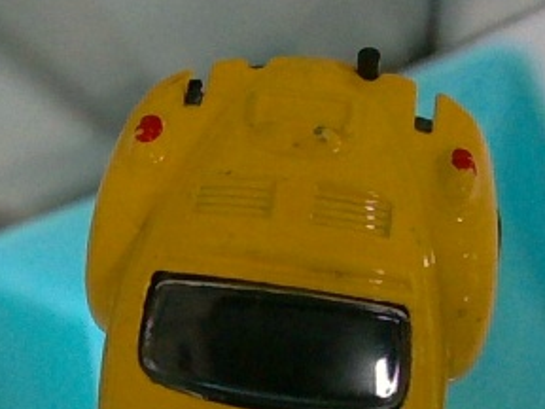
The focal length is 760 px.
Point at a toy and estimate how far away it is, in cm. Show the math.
Pixel: (294, 252)
Edges: (104, 349), (446, 393)
Apparent size = √((446 - 104)² + (393 - 349)²) = 345 px
Real size ≈ 3.6 cm
Depth = focal length · real size / apparent size = 760 · 3.6 / 345 = 7.9 cm
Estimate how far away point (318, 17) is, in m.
0.306
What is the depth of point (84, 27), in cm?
27.6
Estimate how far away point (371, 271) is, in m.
0.076
